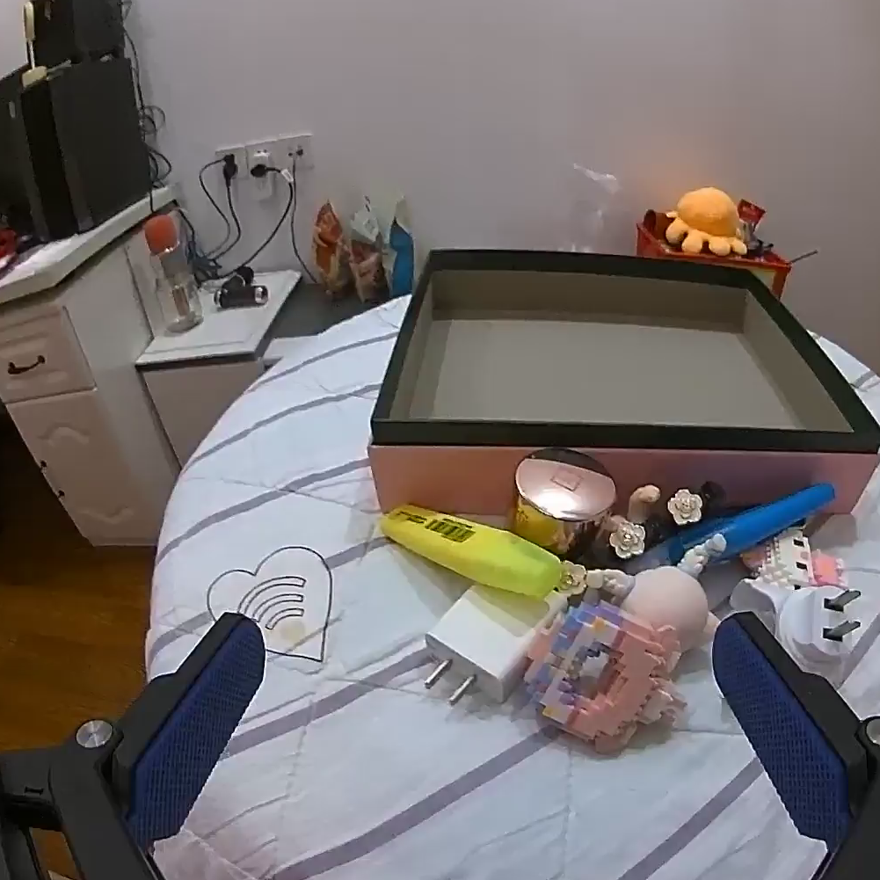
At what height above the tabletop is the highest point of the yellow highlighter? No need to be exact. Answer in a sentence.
Measured up from the tabletop, the highest point of the yellow highlighter is at 4 cm.
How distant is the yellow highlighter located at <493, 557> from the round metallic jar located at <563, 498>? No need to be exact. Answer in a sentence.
The direct distance between the round metallic jar located at <563, 498> and the yellow highlighter located at <493, 557> works out to 4 cm.
